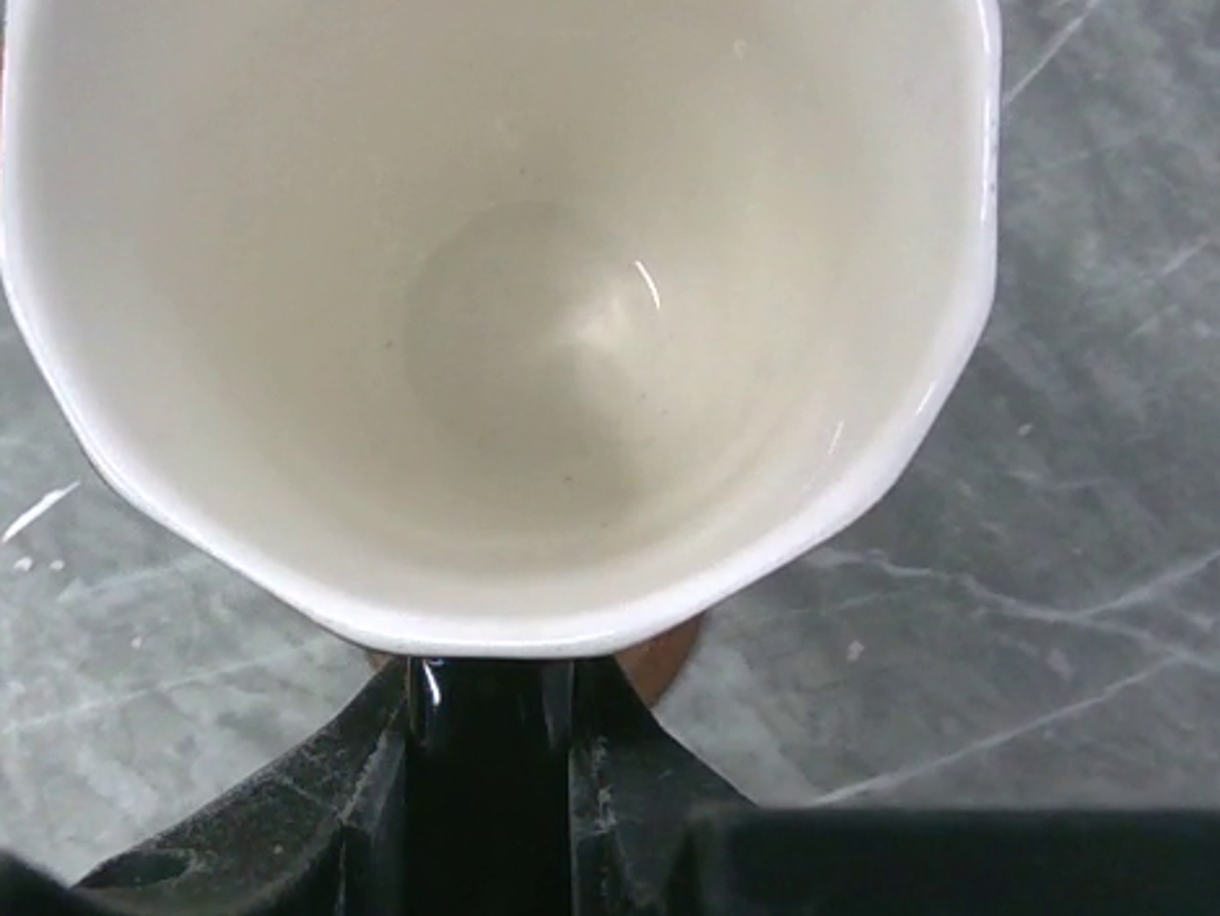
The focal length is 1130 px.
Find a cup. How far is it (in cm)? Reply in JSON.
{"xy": [499, 182], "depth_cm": 14.7}
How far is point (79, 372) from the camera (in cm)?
9.3
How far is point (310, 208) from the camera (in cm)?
12.7
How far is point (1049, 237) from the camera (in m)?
0.306
